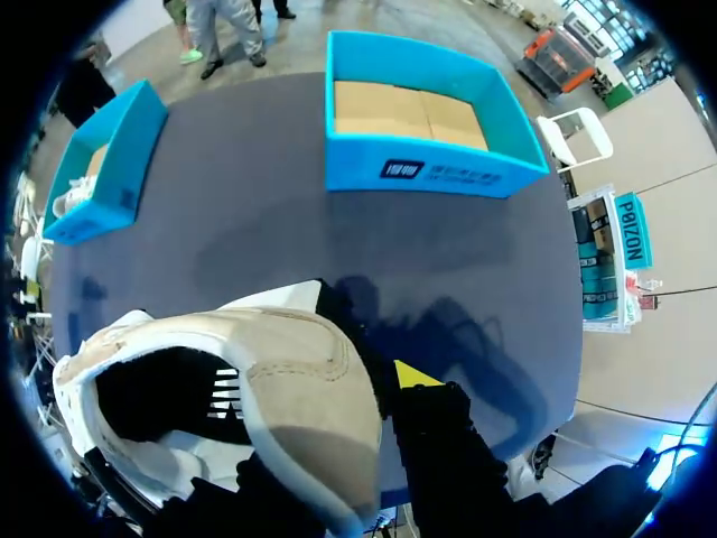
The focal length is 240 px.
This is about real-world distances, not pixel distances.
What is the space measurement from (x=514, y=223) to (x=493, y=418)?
41.9 centimetres

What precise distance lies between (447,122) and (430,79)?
118mm

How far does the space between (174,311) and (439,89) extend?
0.709 m

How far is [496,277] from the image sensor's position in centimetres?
41.0

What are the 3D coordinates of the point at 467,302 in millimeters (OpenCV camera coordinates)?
(166, 47, 391)

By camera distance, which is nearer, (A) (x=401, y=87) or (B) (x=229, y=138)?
(B) (x=229, y=138)

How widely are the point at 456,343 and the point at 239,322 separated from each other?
373 millimetres

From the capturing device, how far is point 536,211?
0.458 m

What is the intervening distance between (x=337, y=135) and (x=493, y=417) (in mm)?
559

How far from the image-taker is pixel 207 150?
12.59 inches

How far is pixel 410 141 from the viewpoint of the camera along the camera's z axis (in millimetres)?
242

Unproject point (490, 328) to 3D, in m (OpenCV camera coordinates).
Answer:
(0.218, 0.100, 0.396)

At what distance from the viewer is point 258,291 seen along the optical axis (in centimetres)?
32.3

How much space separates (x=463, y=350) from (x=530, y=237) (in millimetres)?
301

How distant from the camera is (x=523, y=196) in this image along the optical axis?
1.487 ft

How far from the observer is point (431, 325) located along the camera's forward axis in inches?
14.70

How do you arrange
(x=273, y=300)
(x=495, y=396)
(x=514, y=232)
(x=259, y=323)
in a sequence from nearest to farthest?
(x=259, y=323), (x=273, y=300), (x=495, y=396), (x=514, y=232)

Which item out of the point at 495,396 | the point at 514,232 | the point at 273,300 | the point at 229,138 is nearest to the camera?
the point at 273,300

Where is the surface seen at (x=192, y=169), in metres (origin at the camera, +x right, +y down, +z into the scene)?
(-0.340, -0.198, 0.311)

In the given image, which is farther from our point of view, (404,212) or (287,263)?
(404,212)

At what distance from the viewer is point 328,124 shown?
0.732 feet

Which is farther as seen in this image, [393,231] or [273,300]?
[393,231]

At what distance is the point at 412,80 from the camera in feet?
1.273
